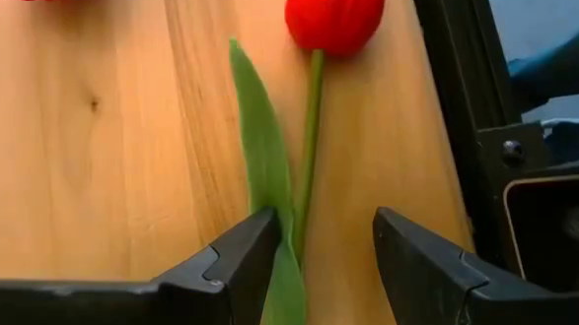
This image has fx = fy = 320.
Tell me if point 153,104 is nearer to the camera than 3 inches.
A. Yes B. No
B. No

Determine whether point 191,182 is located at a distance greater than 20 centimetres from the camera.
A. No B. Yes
A. No

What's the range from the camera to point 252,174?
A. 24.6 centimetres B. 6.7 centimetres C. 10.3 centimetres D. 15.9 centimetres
C. 10.3 centimetres

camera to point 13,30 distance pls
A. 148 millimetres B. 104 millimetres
B. 104 millimetres

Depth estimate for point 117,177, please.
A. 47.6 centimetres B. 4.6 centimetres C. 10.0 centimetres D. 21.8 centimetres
C. 10.0 centimetres

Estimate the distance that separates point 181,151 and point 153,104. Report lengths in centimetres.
1.8 centimetres

